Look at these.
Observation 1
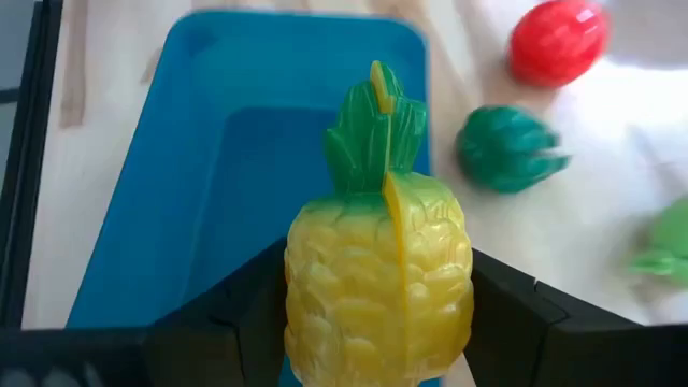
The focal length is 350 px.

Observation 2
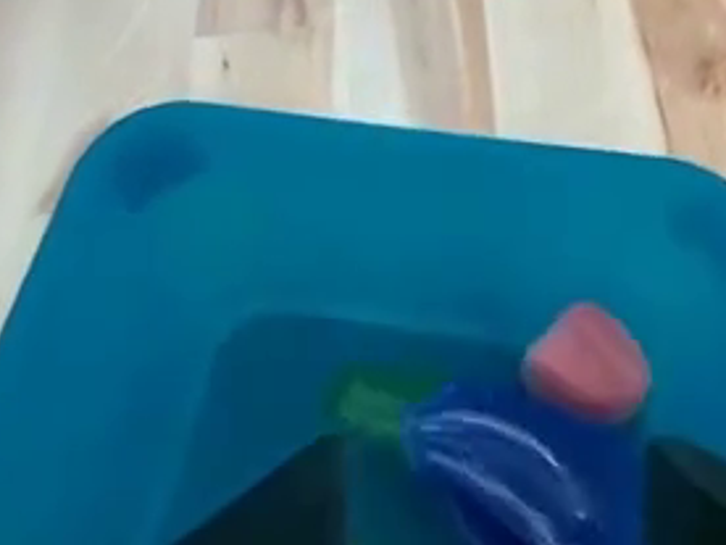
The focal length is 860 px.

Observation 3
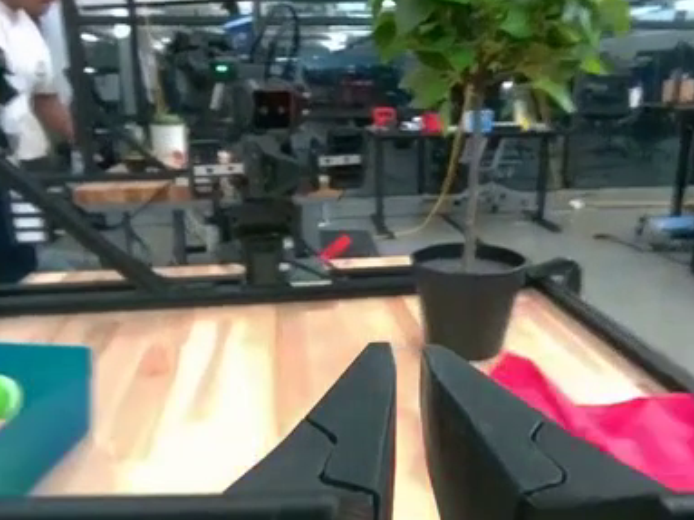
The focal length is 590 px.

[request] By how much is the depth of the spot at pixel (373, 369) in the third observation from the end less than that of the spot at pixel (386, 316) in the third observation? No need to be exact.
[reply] 647 mm.
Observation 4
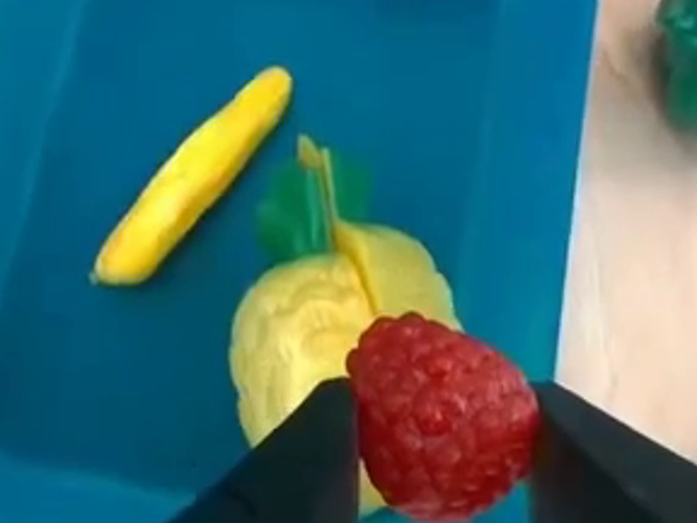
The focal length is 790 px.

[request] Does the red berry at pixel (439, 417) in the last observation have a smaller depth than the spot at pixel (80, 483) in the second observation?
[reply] Yep.
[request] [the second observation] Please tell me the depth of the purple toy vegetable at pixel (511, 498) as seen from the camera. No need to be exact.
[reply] 164 mm.
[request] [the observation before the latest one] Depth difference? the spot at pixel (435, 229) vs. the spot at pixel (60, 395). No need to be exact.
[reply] 4184 mm.
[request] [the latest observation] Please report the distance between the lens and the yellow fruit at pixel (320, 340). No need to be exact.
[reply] 146 mm.
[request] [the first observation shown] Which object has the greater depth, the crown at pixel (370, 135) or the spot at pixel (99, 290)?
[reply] The spot at pixel (99, 290).
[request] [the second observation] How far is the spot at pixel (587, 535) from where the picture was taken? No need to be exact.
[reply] 160 mm.
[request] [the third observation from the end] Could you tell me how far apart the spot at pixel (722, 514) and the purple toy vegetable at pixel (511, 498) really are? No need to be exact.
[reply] 87 mm.
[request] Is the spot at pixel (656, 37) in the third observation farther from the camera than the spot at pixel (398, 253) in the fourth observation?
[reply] Yep.
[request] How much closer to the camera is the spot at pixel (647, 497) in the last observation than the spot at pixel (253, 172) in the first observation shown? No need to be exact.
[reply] 141 mm.
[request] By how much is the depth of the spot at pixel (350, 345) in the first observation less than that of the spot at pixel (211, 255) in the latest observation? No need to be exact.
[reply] 120 mm.
